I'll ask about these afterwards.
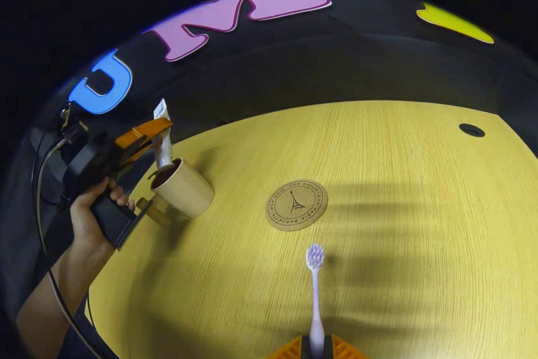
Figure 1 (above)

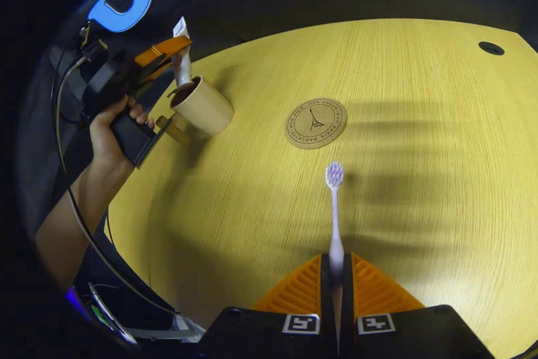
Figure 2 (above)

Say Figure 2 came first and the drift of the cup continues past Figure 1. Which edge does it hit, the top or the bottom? the bottom
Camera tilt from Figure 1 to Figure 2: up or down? down
